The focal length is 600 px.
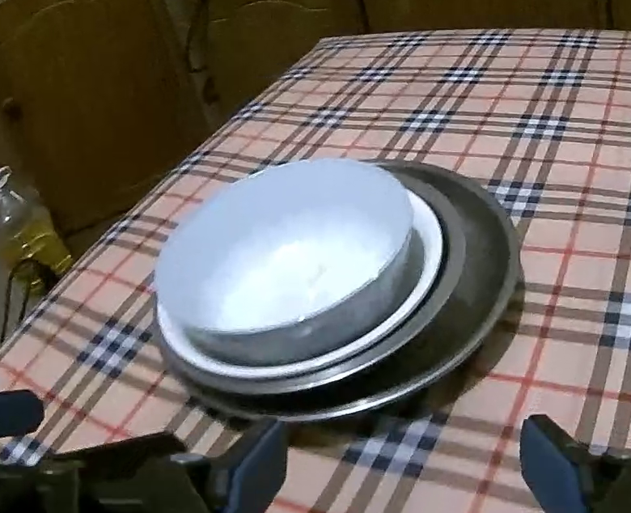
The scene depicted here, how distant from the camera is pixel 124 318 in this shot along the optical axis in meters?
0.40

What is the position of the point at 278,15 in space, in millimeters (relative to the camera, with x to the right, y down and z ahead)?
(-73, -422, 1006)

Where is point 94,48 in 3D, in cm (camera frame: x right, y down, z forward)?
(-44.7, -41.0, 109.4)

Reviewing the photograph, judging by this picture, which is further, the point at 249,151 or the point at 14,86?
the point at 14,86

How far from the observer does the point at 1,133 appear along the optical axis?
46.05 inches

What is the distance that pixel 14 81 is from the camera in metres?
1.09

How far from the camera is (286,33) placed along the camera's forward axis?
1.02 meters

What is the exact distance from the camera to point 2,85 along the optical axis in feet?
3.58

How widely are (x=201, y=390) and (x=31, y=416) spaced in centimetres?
9.1

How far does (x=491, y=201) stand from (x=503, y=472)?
17.7cm

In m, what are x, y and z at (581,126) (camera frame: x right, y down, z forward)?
(0.213, -0.108, 0.449)

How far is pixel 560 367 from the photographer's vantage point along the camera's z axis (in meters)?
0.28

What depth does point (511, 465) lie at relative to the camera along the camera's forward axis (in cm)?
24.5

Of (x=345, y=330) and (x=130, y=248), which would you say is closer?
(x=345, y=330)

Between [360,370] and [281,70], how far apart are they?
917mm

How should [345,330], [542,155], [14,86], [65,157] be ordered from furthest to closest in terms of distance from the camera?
[65,157] > [14,86] > [542,155] > [345,330]

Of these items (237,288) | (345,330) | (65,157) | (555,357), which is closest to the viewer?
(345,330)

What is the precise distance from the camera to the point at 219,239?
13.57 inches

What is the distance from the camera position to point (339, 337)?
26.3 cm

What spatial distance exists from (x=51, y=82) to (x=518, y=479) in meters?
1.17

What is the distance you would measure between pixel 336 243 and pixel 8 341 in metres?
0.26

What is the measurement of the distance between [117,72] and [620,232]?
104.7 cm

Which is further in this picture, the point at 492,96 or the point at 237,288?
the point at 492,96
